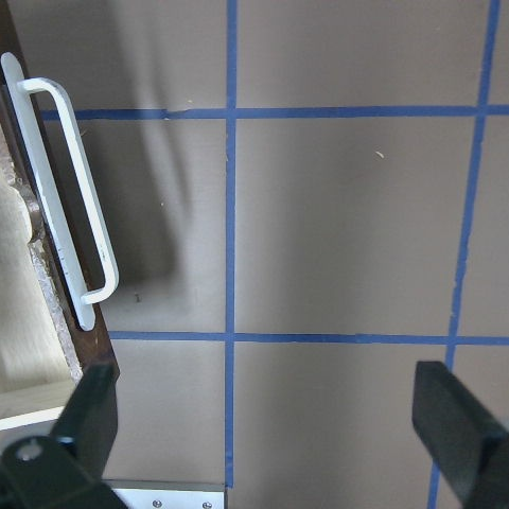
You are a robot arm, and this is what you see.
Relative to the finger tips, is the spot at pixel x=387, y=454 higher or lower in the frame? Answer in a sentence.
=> The spot at pixel x=387, y=454 is lower in the frame.
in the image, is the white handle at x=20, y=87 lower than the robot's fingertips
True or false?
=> False.
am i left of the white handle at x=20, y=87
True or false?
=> False.
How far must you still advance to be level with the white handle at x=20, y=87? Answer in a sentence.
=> Along the tool axis, the white handle at x=20, y=87 sits beyond the tool tip by 203 millimeters.
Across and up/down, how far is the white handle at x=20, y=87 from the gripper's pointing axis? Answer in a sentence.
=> Aligning the claw with the white handle at x=20, y=87 in the gripper's own frame takes 158 millimeters left and 112 millimeters up.
